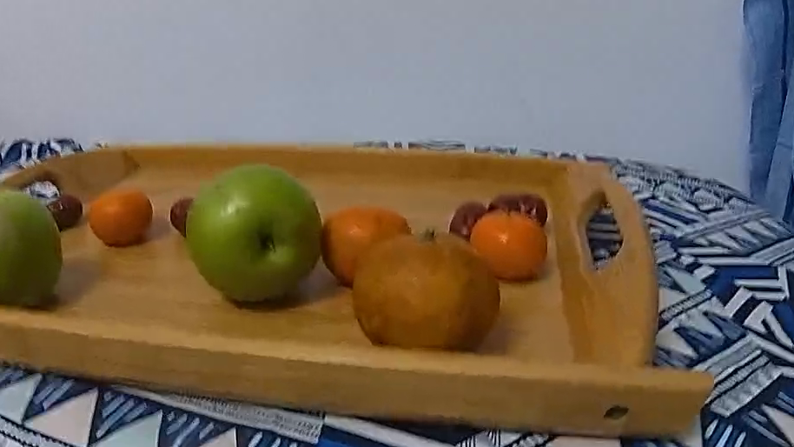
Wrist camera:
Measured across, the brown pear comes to 5.2 cm.
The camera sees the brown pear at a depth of 21.2 cm.
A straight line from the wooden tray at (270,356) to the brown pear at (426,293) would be 5.5 cm long.
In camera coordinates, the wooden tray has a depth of 20.9 cm.
